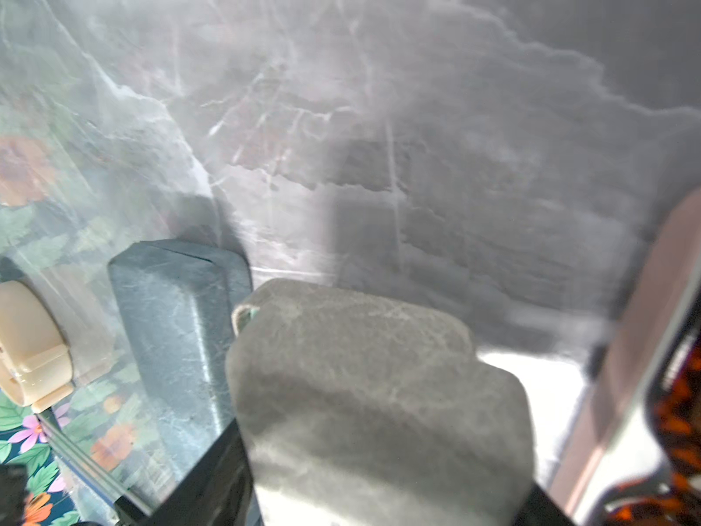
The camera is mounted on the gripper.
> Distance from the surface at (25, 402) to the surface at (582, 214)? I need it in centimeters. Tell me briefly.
About 47.0 cm apart.
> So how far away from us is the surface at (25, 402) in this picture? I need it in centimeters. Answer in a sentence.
The depth is 29.2 cm.
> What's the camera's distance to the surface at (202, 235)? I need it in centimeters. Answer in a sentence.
Its depth is about 15.8 cm.
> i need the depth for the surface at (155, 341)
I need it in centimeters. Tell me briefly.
Maybe 14.0 cm.
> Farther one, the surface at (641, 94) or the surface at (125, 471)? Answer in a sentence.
The surface at (125, 471) is deeper.
